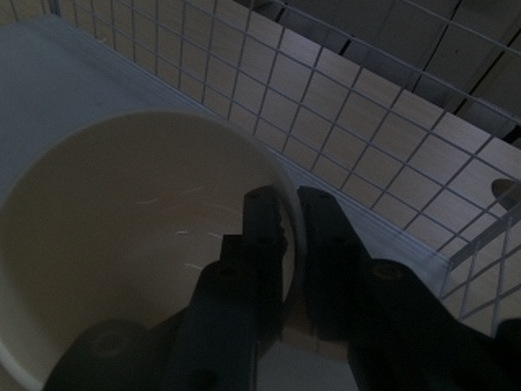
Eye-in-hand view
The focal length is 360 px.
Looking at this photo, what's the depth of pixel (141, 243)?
17.4 cm

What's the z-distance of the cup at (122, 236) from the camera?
16.9 cm

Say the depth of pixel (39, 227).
12.2 cm

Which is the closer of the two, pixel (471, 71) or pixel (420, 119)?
pixel (420, 119)

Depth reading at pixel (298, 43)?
41.2 cm

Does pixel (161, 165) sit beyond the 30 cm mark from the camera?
no

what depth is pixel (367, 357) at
7.1 cm

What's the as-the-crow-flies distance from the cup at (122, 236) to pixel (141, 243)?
1.0 cm

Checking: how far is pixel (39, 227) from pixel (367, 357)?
11.3 cm

